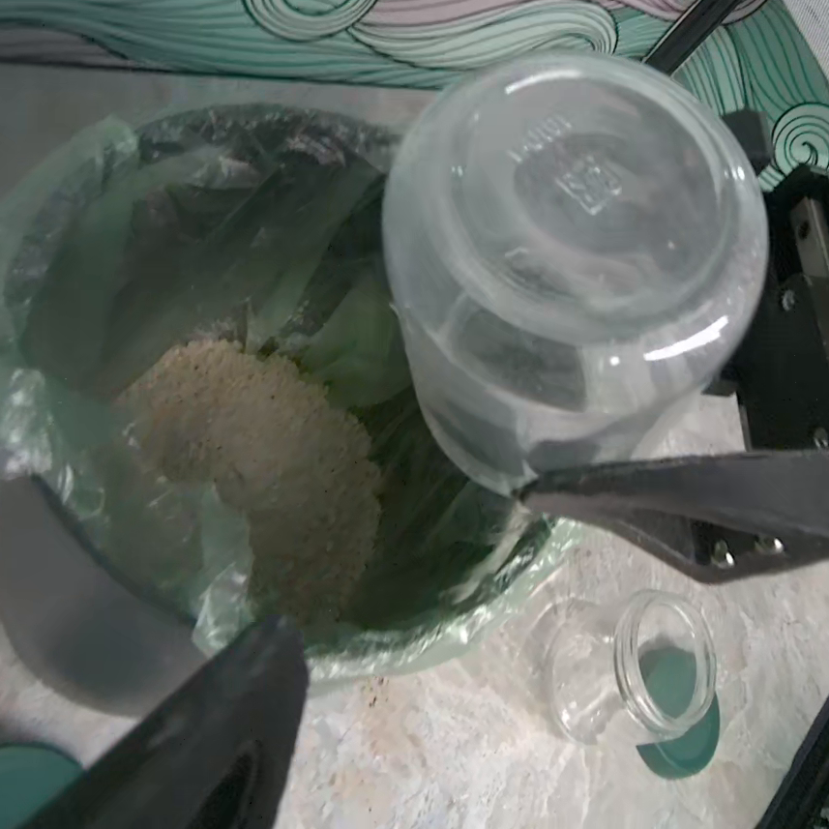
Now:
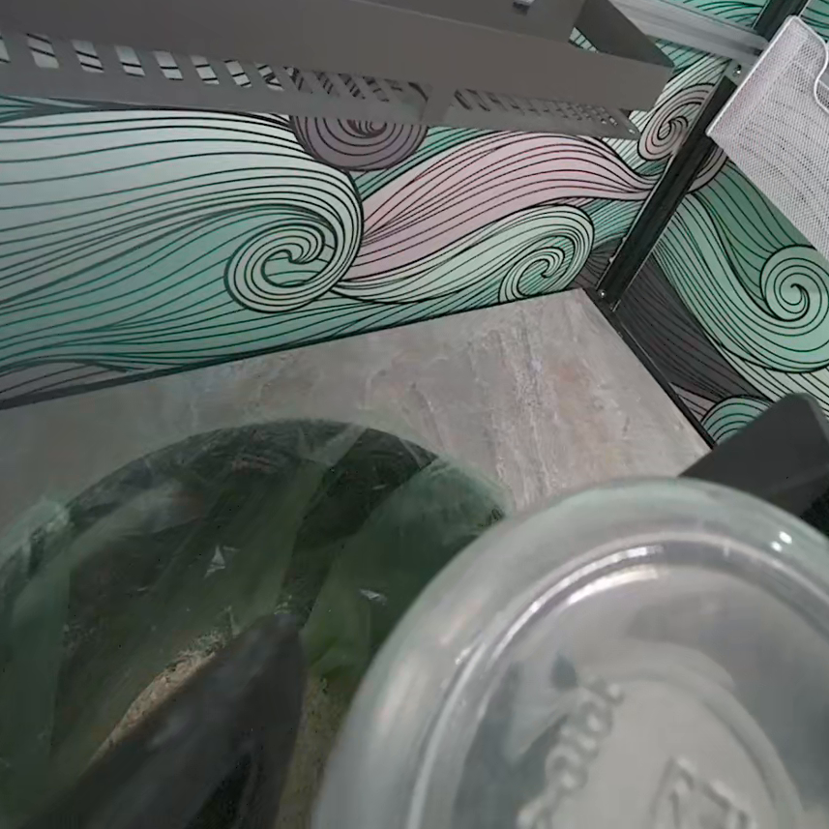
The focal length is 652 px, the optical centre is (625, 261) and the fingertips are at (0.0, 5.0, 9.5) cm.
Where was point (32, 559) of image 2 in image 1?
[104, 172]
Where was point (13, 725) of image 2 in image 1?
[79, 327]
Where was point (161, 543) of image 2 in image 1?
[215, 201]
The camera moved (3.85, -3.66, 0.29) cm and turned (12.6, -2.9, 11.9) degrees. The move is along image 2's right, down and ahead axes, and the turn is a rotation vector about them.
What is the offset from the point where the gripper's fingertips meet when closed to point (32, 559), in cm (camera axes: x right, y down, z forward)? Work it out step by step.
In image 1: (104, 172)
Lens distortion: small, but non-square pixels can throw off triangulation
Depth ≈ 20.7 cm
Right of the camera ≈ -18.9 cm
Down from the camera ≈ 8.9 cm
From the fingertips = (right, down, depth) - fingertips = (-18.9, 8.9, 20.7) - (0.0, 5.0, 9.5) = (-18.9, 3.9, 11.2) cm
Is that point where the fingertips would close? no
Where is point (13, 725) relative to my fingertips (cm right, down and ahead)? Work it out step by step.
In image 1: (79, 327)
Lens distortion: small, but non-square pixels can throw off triangulation
Depth ≈ 20.9 cm
Right of the camera ≈ -19.7 cm
Down from the camera ≈ 14.0 cm
From the fingertips = (right, down, depth) - fingertips = (-19.7, 14.0, 20.9) - (0.0, 5.0, 9.5) = (-19.7, 9.0, 11.4) cm
Is that point where the fingertips would close? no
